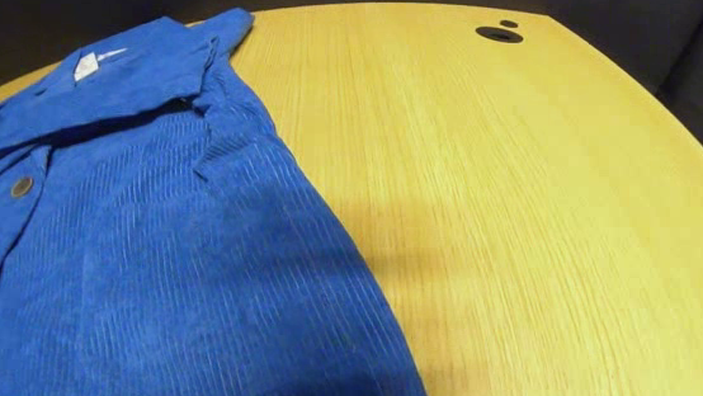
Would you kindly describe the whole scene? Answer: A blue, ribbed garment with a visible button and a white label is spread out on the left side of a yellowish wood-grain table. The rest of the tabletop is mostly bare, apart from a dark oval fitting and a smaller dark spot near the far edge. The area beyond the table is dark.
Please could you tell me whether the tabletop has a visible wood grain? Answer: Yes, it does.
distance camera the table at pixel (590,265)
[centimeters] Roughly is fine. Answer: about 19 cm
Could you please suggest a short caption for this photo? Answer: A blue corduroy garment lies on a light wooden table.
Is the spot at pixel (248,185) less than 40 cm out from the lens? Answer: yes
